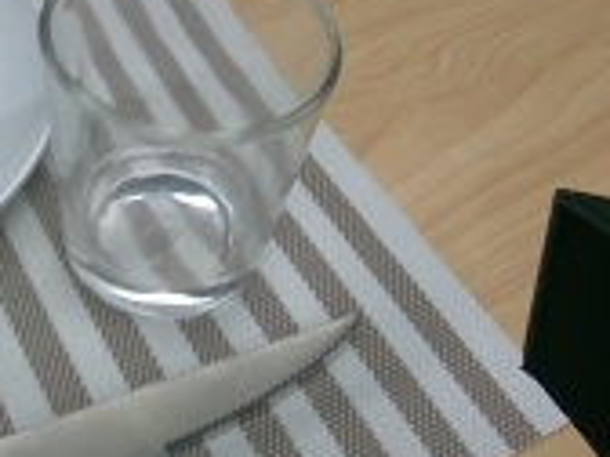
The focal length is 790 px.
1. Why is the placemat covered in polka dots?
The placemat doesn't have polka dots; it has stripes.
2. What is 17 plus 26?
17 plus 26 is 43.
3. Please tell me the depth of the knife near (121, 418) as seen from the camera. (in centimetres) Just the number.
20.8
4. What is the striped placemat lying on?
The striped placemat is lying on a surface with a light wood grain.
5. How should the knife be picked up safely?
Grip it by the handle and keep the blade pointed away from people.
